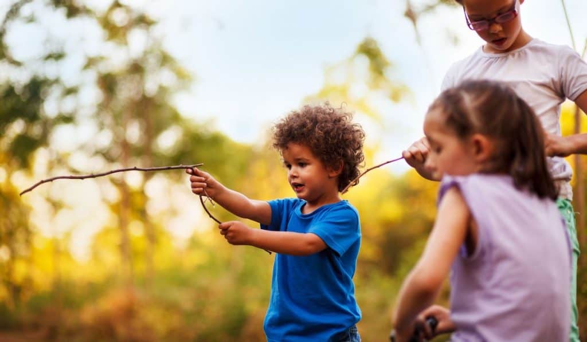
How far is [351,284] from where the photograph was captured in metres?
2.70

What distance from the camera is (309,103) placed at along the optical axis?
311 centimetres

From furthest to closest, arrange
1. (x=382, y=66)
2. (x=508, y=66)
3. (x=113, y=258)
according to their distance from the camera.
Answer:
(x=113, y=258), (x=382, y=66), (x=508, y=66)

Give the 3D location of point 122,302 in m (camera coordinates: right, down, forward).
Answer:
(-2.77, 2.12, 10.76)

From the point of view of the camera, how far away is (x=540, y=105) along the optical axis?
220 cm

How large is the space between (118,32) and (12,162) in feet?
11.7

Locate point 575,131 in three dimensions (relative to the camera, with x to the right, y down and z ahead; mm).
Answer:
(2397, -336, 5652)

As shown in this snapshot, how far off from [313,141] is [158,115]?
9.21m

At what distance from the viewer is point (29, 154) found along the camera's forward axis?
11680 mm

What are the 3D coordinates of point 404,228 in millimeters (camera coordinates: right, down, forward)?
(2067, 1073, 12344)

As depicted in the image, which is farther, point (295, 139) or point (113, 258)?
point (113, 258)

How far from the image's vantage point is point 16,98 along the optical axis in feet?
36.4

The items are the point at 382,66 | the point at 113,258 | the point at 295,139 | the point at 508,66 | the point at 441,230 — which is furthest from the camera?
the point at 113,258

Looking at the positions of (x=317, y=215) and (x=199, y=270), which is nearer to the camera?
(x=317, y=215)

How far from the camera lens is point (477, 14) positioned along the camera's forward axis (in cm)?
214

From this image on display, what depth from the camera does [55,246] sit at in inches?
492

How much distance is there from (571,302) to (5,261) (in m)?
12.8

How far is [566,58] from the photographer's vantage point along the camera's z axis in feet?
7.20

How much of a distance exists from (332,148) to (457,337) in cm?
130

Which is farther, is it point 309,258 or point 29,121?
point 29,121

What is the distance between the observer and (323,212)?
2648 mm

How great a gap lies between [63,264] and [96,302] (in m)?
2.51

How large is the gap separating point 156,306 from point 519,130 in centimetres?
988
